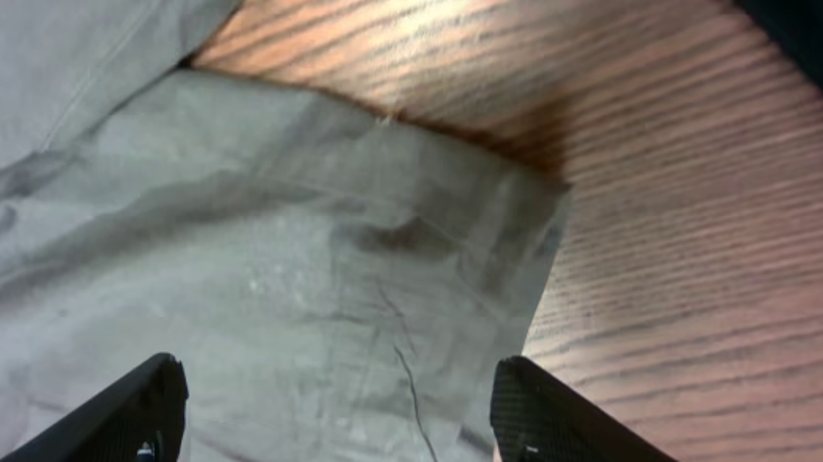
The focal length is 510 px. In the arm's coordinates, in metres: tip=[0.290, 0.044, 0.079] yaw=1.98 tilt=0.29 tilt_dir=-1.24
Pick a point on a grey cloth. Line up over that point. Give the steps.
Grey cloth: at (238, 227)
Where the gripper would land: (413, 199)
Offset right in the image ≈ -0.067 m
Offset up in the image ≈ -0.021 m
Image right, in the arm's axes = (cos(yaw), sin(yaw)) = (cos(1.98), sin(1.98)) = (-0.398, 0.917)
Image up, in the arm's axes = (-sin(yaw), cos(yaw)) = (-0.917, -0.398)
Move = offset right · image right + offset up · image up = -0.067 · (-0.398, 0.917) + (-0.021) · (-0.917, -0.398) = (0.046, -0.053) m
Target = tip + move = (0.290, 0.044) + (0.046, -0.053) = (0.336, -0.009) m
Distance to move = √(0.046² + (-0.053)²) = 0.070 m
Already lined up (within 0.02 m)? 0.070 ≥ 0.02, so no
